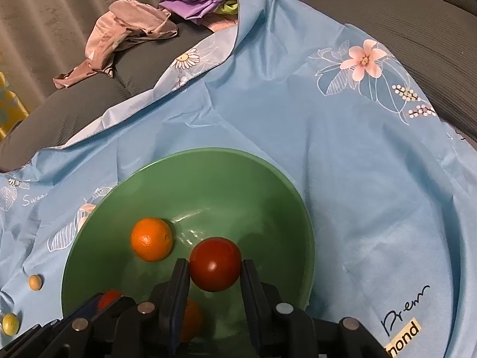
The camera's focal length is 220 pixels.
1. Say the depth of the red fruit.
4.2 inches
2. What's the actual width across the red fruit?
1.1 inches
